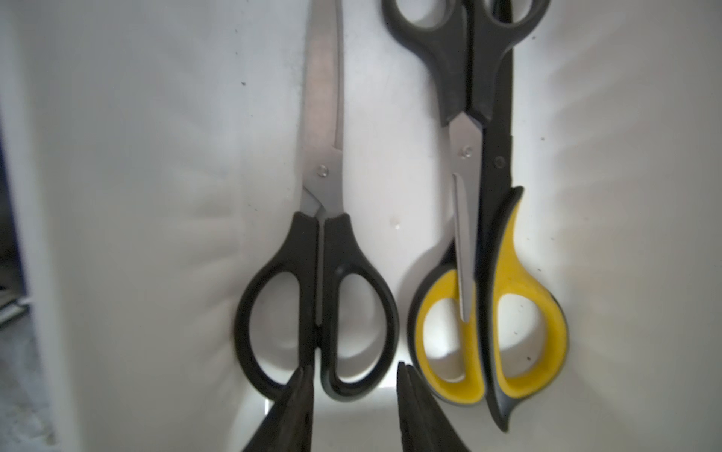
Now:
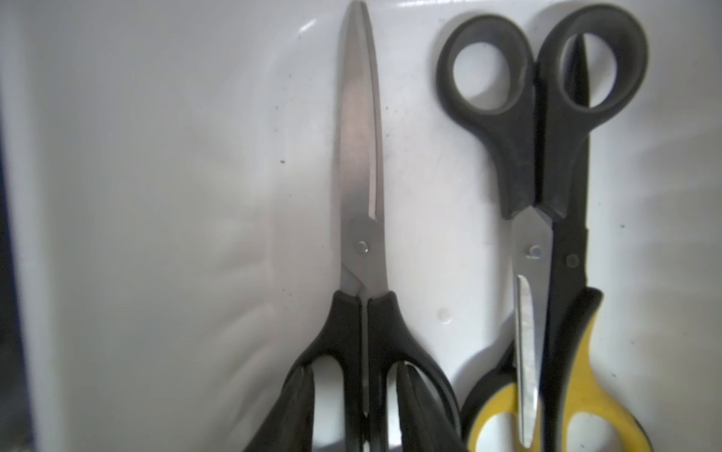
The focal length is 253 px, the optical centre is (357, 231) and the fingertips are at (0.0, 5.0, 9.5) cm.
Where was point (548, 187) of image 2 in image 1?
[477, 93]
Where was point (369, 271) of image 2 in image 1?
[328, 192]
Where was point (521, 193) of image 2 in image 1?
[454, 99]
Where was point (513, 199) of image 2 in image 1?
[448, 106]
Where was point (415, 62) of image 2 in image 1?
out of view
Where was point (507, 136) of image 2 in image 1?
[441, 49]
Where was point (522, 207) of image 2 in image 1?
[455, 113]
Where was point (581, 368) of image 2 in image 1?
[507, 251]
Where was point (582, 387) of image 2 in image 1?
[508, 268]
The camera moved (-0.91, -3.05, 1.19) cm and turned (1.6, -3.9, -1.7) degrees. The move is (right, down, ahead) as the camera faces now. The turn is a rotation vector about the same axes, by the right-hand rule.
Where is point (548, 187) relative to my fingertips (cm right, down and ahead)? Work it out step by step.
Match in image 1: (477, 93)
Lens distortion: small, but non-square pixels can throw off triangulation
Estimated depth ≈ 8.5 cm
Right of the camera = (x - centre x) × depth / focal length = (548 - 357) × 8.5 / 253 = 6.4 cm
Down from the camera = (y - centre y) × depth / focal length = (187 - 231) × 8.5 / 253 = -1.5 cm
From the fingertips = (right, down, depth) - fingertips = (6.4, -1.5, 8.5) - (0.0, 5.0, 9.5) = (6.4, -6.5, -1.0) cm
Between the fingers? no
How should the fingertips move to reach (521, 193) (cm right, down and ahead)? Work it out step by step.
Match in image 1: (454, 99)
Lens distortion: small, but non-square pixels can throw off triangulation
Estimated depth ≈ 8.8 cm
Right of the camera = (x - centre x) × depth / focal length = (521 - 357) × 8.8 / 253 = 5.7 cm
Down from the camera = (y - centre y) × depth / focal length = (193 - 231) × 8.8 / 253 = -1.3 cm
From the fingertips = (right, down, depth) - fingertips = (5.7, -1.3, 8.8) - (0.0, 5.0, 9.5) = (5.7, -6.3, -0.7) cm
Between the fingers? no
